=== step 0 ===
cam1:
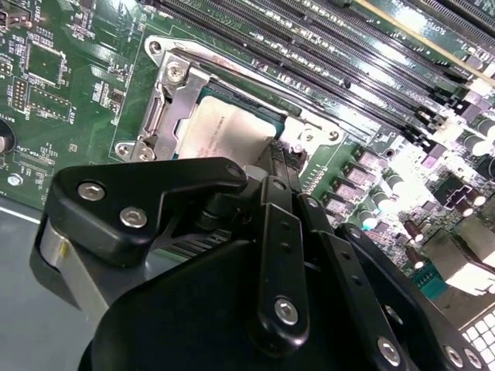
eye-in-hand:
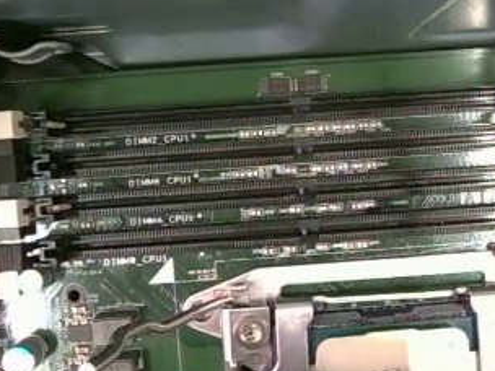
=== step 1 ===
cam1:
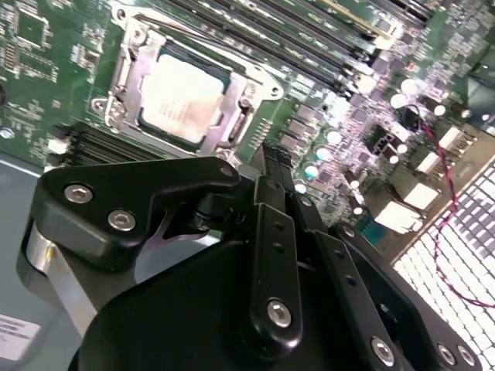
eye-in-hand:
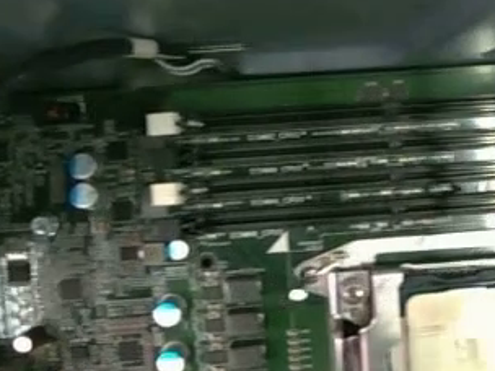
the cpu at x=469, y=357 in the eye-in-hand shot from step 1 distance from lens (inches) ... 7.8
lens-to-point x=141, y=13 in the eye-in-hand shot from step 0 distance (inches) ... 5.1
